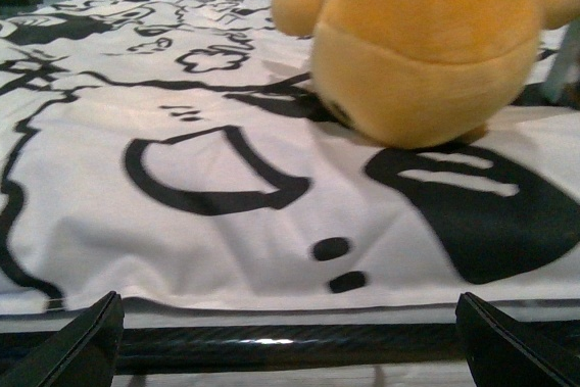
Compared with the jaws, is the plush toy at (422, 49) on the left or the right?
right
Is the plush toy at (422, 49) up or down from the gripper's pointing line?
up
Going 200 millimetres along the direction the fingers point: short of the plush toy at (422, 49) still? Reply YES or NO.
NO
